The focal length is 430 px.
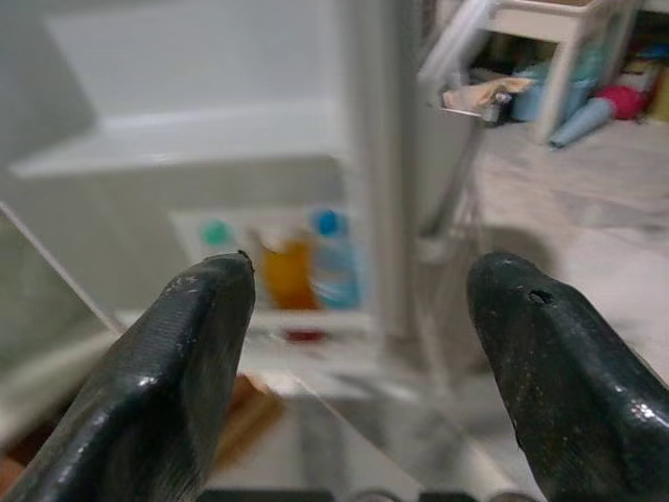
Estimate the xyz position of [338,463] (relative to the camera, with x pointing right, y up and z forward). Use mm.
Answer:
(5, -402, 795)

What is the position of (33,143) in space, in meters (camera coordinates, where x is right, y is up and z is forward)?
(-0.301, 0.108, 0.418)

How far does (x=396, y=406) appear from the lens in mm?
845

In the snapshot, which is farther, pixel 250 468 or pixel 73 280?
pixel 250 468

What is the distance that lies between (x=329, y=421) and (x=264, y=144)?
0.648 metres

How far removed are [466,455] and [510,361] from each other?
0.796 meters

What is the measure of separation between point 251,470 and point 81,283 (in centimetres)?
51.1

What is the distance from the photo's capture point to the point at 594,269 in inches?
38.34

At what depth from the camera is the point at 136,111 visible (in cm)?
41.2

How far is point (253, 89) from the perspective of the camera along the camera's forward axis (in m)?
0.377

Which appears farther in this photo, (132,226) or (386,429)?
(386,429)

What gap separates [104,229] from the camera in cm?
48.4

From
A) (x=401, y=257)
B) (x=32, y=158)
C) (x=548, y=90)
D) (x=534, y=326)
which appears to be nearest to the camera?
(x=534, y=326)

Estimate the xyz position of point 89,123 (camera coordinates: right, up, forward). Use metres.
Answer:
(-0.250, 0.130, 0.425)

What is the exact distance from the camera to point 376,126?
15.33 inches

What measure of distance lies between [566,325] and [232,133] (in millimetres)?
363

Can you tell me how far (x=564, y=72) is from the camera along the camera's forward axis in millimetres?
1182

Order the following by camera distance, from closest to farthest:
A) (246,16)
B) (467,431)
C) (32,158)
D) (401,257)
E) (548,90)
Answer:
1. (246,16)
2. (32,158)
3. (401,257)
4. (467,431)
5. (548,90)

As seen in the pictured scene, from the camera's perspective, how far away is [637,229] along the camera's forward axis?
3.408ft

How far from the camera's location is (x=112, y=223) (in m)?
0.486

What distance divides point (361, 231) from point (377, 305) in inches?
5.86

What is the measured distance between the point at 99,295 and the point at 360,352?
0.338 metres
